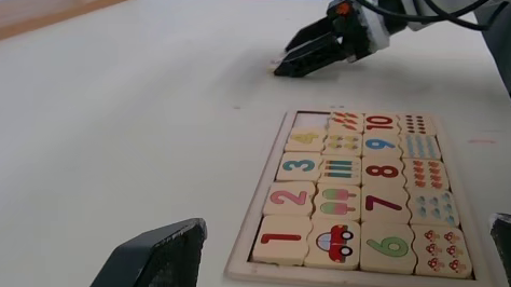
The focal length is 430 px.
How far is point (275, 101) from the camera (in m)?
0.387
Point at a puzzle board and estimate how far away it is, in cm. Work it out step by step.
Pixel: (360, 207)
Edges: (255, 190), (469, 207)
Size in the image = sqrt((469 - 255)^2 + (207 - 190)^2) = 215 px
True size ≈ 13.1 cm
Distance = focal length * true size / size in the image = 430 * 13.1 / 215 = 26.2 cm
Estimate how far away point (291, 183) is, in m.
0.271
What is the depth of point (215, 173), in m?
0.288
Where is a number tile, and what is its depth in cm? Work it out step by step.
Pixel: (387, 251)
Edges: (361, 247), (411, 249)
Size in the image = sqrt((411 - 361)^2 + (249 - 247)^2) = 50 px
True size ≈ 2.6 cm
Distance = focal length * true size / size in the image = 430 * 2.6 / 50 = 22.4 cm
